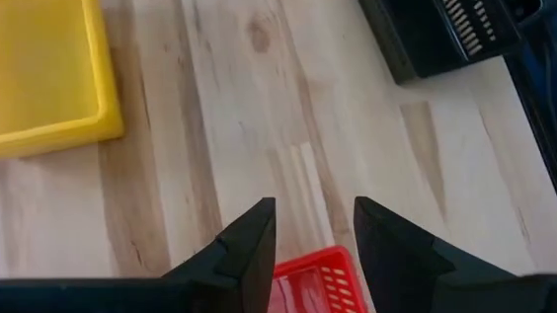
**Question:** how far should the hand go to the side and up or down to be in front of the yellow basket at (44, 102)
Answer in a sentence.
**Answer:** You point straight at the yellow basket at (44, 102) after moving 21.4 cm to the left and 1.0 cm up.

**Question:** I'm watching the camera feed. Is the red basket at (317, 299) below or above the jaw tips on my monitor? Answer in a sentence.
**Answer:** The red basket at (317, 299) appears below the jaw tips in the photo.

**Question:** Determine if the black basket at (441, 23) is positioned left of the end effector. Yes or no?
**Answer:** No.

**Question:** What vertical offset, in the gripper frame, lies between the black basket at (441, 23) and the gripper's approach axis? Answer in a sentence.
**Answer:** Relative to where the jaws point in the wrist view, the black basket at (441, 23) is 7.5 cm up.

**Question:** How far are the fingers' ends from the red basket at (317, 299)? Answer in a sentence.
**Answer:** Measured at the fingertips, my distance to the red basket at (317, 299) is 17.6 cm.

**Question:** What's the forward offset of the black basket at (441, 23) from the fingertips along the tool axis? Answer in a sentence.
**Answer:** The along-axis distance from the fingertips to the black basket at (441, 23) works out to 26.7 cm.

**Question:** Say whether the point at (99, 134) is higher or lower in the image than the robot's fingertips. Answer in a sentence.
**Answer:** The point at (99, 134) is higher in the image.

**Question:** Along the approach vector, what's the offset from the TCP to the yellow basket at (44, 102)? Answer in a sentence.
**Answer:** Moving straight along its axis, the tool tip reaches the level of the yellow basket at (44, 102) after 16.5 cm.

